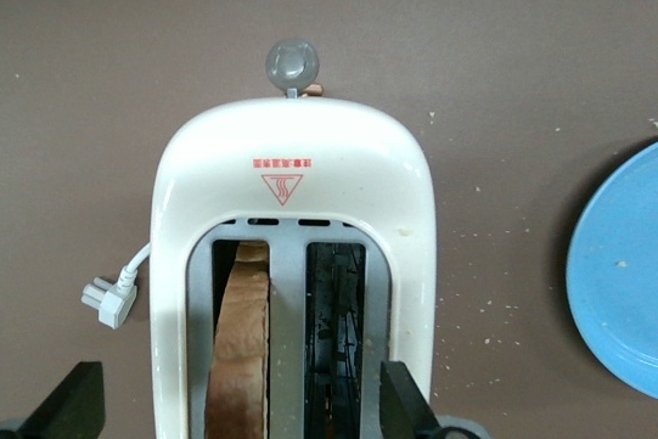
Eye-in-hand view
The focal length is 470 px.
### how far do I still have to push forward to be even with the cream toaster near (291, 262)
about 1.8 inches

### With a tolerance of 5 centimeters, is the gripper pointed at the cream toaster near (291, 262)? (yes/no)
yes

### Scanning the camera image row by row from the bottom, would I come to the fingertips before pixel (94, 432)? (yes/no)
no

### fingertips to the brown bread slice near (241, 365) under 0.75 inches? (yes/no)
yes

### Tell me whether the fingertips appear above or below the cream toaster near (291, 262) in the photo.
below

